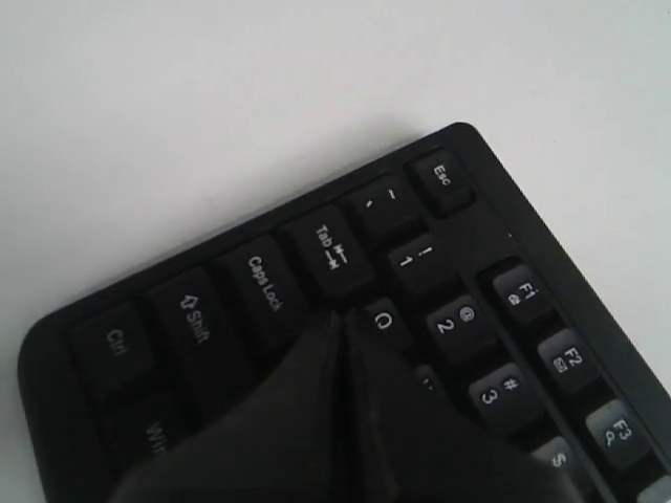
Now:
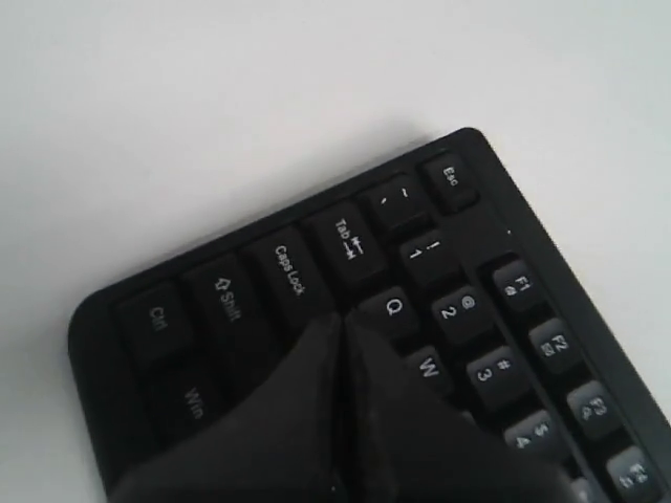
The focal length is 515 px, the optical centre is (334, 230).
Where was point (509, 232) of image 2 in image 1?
[509, 234]
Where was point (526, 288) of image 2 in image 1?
[532, 296]
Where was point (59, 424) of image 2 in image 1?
[9, 467]
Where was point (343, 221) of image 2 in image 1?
[324, 228]
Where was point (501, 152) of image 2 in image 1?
[498, 150]
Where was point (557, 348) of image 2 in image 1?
[570, 363]
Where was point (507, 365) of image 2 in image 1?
[515, 384]
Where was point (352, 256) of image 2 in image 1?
[335, 266]
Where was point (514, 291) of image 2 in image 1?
[518, 300]
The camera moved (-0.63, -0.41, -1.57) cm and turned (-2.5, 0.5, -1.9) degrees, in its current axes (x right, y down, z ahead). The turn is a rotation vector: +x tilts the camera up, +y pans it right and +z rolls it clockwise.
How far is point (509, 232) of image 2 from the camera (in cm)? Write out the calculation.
Match in image 1: (509, 234)
Lens distortion: small
With the camera's turn undone = (509, 234) rotated by (2.5, -0.5, 1.9) degrees = (504, 217)
Disparity in y = 217 − 232 = -15 px
Pixels from centre = 217 − 230 = -13 px
Depth = (focal length × move down − pixels from centre × move ahead) ÷ disparity = (515 × (-0.41) − (-13) × (-1.57)) ÷ (-15) = (-211.15 − 20.41) ÷ (-15) = -231.56 ÷ (-15) = 15.4 cm
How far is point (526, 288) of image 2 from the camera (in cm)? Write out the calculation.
Match in image 1: (532, 296)
Lens distortion: small
With the camera's turn undone = (532, 296) rotated by (2.5, -0.5, 1.9) degrees = (524, 279)
Disparity in y = 279 − 288 = -9 px, too small to triangulate
Depth ≈ 15.1 cm
